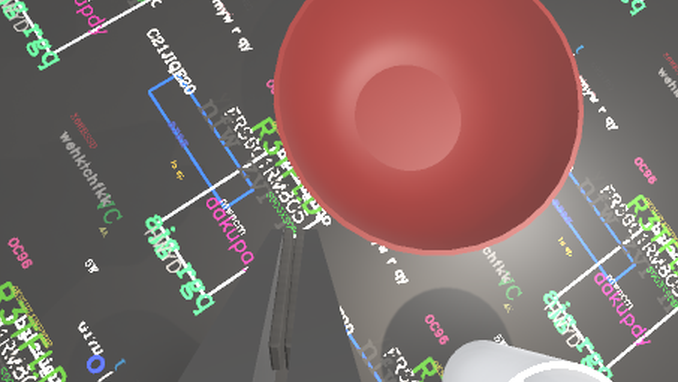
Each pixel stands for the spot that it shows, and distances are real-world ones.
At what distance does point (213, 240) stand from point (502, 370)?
18.3 centimetres

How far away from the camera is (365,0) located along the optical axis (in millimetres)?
280

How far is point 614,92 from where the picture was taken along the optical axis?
33.0cm

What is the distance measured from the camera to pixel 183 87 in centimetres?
29.8

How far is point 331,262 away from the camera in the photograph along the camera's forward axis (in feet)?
0.98

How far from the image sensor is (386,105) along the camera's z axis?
307 mm

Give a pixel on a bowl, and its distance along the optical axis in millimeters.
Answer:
(428, 102), 311 millimeters

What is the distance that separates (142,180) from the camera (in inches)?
11.48

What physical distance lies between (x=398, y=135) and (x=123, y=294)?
0.20 meters

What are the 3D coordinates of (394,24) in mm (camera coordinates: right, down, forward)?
(38, -113, 299)

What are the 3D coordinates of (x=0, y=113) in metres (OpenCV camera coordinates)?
(-0.219, -0.051, 0.285)

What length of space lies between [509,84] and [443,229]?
11.0 cm

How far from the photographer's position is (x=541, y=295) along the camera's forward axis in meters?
0.31

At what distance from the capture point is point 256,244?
296 millimetres
